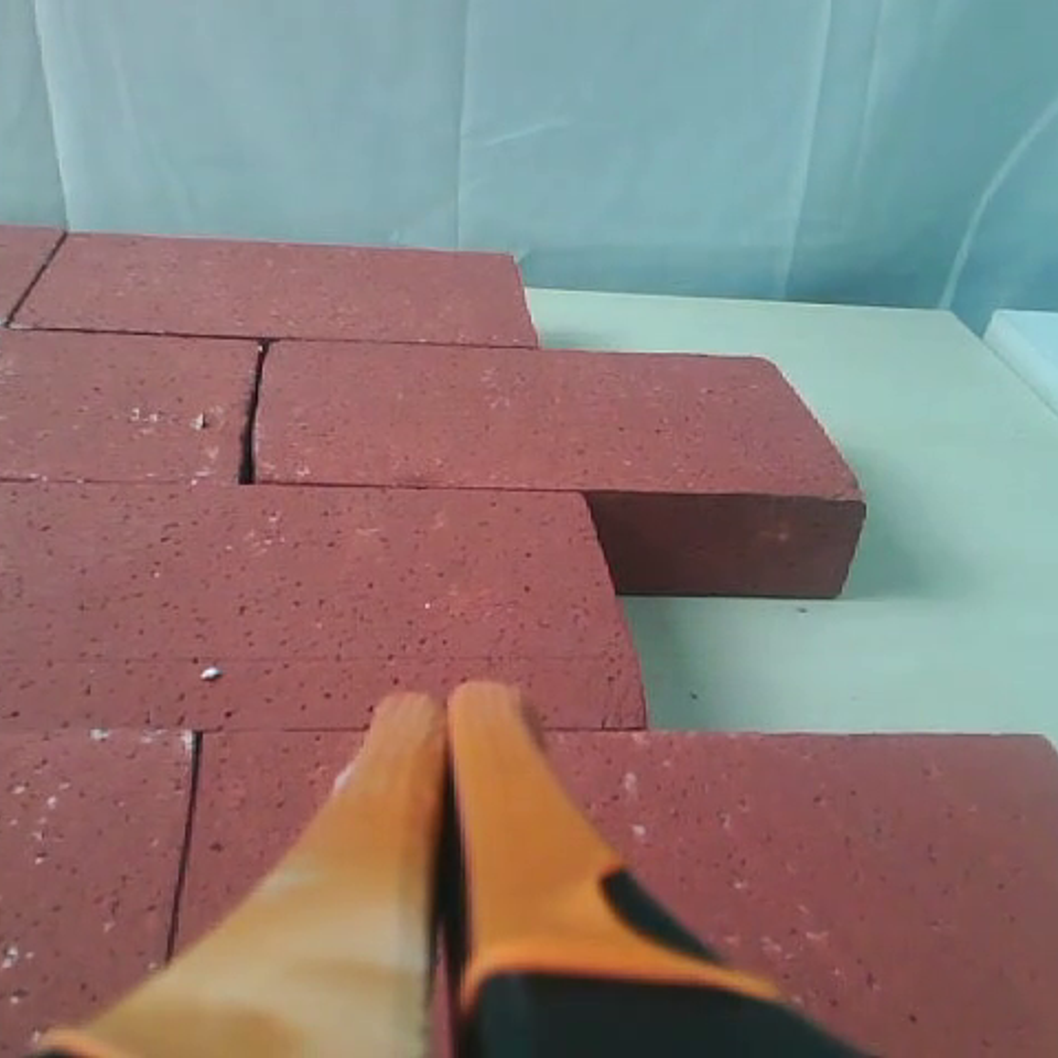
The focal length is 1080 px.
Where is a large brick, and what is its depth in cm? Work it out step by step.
Location: (717, 486)
Opposite edges: (255, 459), (857, 481)
Size in the image = √((857 − 255)² + (481 − 459)²) = 602 px
Actual size ≈ 23.2 cm
Depth = focal length × actual size / size in the image = 1080 × 23.2 / 602 = 41.6 cm
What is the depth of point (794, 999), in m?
0.240
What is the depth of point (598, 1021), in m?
0.062
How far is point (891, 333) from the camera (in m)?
0.671
